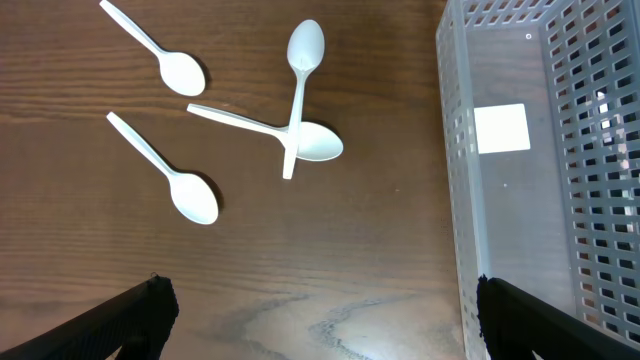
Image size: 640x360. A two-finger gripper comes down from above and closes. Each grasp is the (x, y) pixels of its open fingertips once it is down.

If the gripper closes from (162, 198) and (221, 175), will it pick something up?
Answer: Yes

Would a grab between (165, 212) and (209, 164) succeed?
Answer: Yes

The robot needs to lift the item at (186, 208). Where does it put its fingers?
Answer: [[170, 212], [209, 169]]

